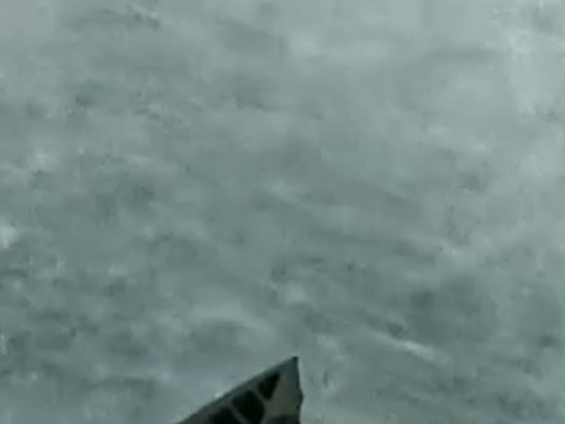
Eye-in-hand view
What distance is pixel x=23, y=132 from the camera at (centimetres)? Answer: 20.4 cm
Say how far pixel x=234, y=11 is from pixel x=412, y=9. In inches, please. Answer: 1.5 in
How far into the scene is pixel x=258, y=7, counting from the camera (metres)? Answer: 0.206 m
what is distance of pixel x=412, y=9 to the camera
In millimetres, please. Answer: 202 mm
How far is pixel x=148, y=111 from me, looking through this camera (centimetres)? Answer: 20.2 cm
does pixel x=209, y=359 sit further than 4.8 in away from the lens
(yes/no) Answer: yes
